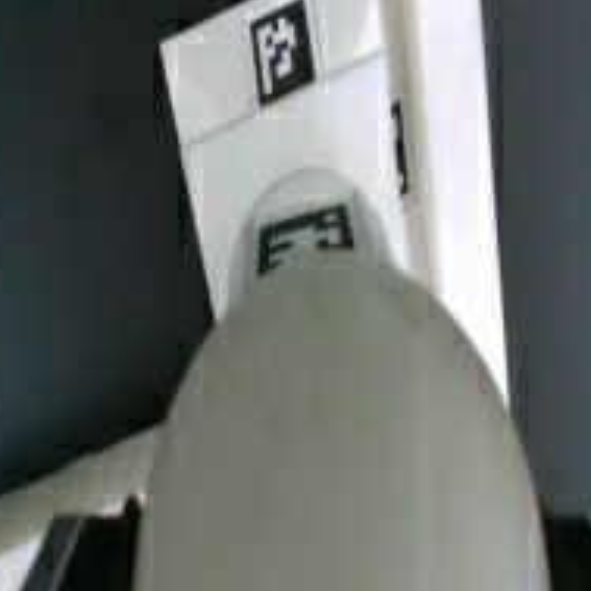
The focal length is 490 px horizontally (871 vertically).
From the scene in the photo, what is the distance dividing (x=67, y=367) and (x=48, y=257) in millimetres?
28

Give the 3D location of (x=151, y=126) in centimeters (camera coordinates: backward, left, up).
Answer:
(-19.5, 5.6, 3.7)

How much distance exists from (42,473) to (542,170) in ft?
0.742

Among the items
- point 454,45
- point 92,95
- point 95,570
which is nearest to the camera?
point 95,570

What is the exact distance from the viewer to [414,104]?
6.82 inches

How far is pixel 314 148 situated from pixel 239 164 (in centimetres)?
2.0

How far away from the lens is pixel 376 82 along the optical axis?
12.9 cm

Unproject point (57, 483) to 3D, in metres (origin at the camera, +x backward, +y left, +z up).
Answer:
(-0.217, 0.102, -0.045)

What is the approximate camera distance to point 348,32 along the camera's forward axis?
169 millimetres

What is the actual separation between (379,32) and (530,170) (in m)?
0.074

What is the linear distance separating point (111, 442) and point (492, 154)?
6.94 inches

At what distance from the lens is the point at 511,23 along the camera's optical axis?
0.613ft

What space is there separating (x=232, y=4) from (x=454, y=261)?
0.321 ft

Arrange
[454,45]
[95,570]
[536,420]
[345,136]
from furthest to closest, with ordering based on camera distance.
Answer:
[536,420] > [454,45] > [345,136] > [95,570]

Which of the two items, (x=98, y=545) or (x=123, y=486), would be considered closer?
(x=98, y=545)

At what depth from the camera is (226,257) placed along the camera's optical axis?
0.457 feet

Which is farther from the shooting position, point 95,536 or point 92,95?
point 92,95

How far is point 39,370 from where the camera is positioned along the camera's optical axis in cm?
21.5

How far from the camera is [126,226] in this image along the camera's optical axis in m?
0.203

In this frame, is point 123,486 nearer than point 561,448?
Yes

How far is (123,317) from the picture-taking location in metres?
0.211

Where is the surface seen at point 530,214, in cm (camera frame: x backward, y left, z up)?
(-20.1, -9.6, 1.9)

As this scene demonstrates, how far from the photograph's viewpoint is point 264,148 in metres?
0.132
